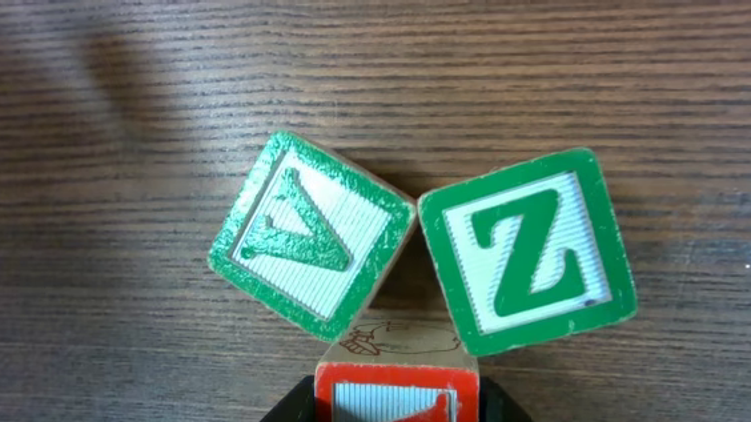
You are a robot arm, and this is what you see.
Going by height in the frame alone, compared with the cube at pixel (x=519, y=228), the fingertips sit lower.
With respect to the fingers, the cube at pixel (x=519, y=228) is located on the right.
